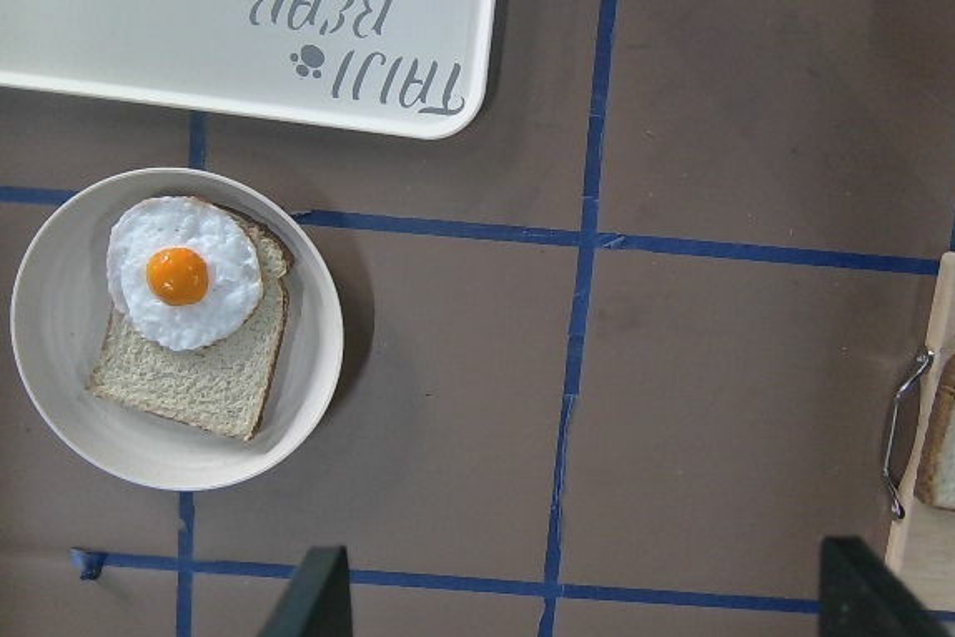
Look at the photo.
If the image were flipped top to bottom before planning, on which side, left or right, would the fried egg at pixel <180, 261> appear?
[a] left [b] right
[a]
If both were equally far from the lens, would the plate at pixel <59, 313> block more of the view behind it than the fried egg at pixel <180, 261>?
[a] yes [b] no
[a]
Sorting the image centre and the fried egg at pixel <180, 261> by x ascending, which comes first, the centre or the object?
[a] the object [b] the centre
[a]
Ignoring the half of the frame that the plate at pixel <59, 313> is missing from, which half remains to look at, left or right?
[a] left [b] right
[a]
